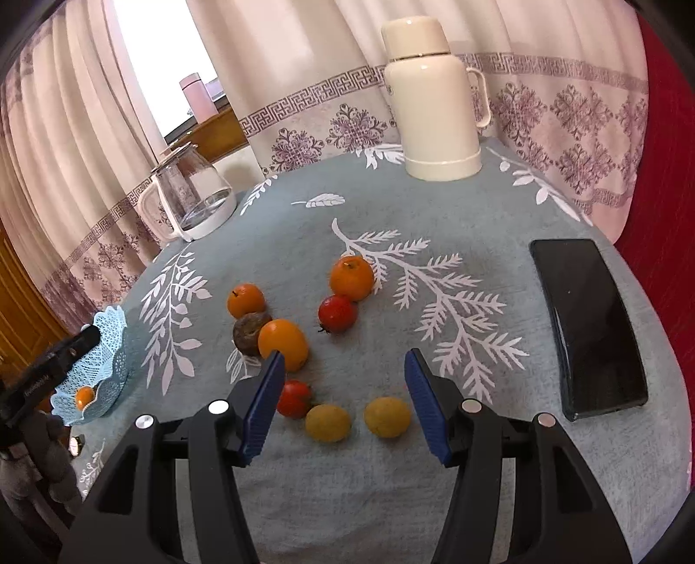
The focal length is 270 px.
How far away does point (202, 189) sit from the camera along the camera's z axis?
1.584 ft

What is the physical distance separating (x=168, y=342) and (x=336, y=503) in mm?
282

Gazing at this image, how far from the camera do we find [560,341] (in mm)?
138

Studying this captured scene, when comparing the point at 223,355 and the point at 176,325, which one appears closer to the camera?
the point at 223,355

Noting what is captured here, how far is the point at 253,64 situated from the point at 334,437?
0.676 meters

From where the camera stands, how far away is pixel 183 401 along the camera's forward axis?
21.1 centimetres

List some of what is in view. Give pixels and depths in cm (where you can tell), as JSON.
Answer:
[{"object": "orange fruit", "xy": [85, 397]}, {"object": "brown fruit", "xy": [249, 333], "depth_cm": 22.2}, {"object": "basket", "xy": [104, 365]}, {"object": "black phone", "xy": [591, 326]}, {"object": "red tomato", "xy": [294, 398], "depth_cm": 16.5}]

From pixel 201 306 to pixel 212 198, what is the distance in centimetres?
31.2

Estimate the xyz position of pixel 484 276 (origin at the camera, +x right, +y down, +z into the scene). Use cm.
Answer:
(11.8, -0.9, 20.6)

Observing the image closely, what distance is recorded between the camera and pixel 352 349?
0.201 metres

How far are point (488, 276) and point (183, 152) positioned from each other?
0.549m

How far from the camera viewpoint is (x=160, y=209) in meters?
0.640

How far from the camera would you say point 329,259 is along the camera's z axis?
11.35 inches

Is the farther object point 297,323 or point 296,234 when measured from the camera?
point 296,234

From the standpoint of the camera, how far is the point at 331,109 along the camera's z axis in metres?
0.505

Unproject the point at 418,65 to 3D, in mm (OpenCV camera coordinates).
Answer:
(92, -275, 238)

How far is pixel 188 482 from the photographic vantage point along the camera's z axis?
0.478ft
